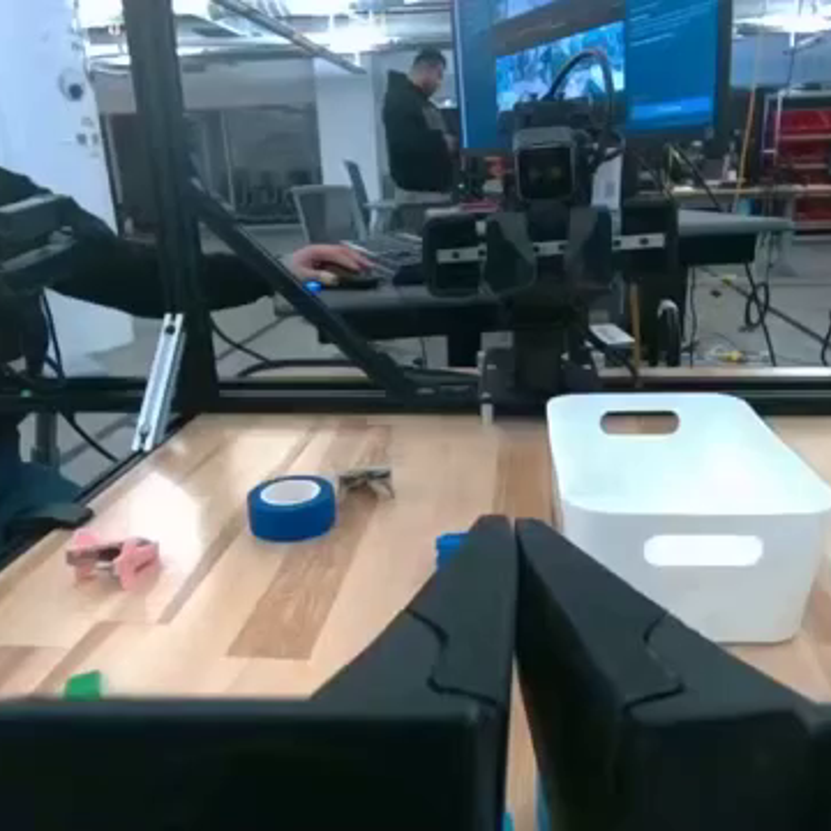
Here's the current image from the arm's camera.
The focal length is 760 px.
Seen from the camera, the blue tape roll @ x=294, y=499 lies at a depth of 535 millimeters.
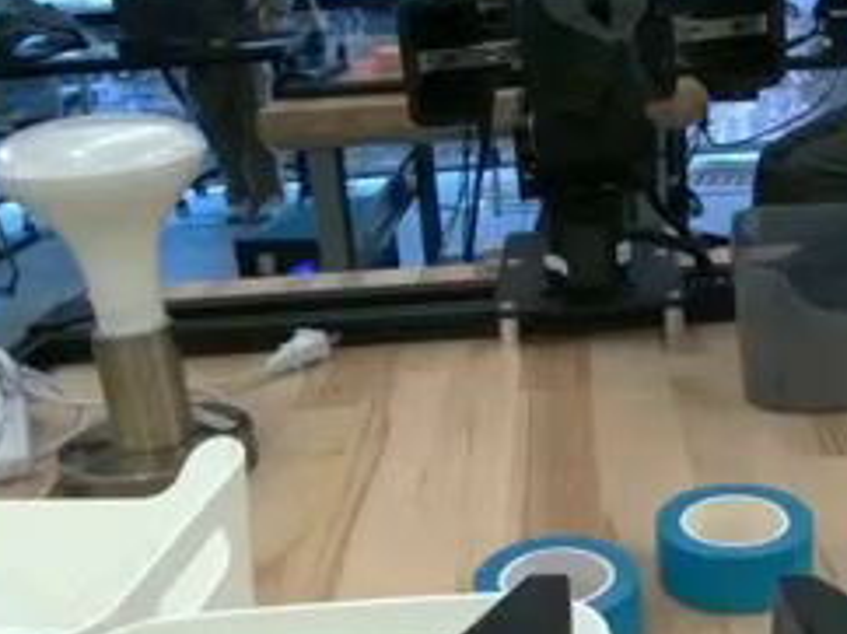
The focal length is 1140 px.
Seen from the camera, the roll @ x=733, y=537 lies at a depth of 446 millimeters.
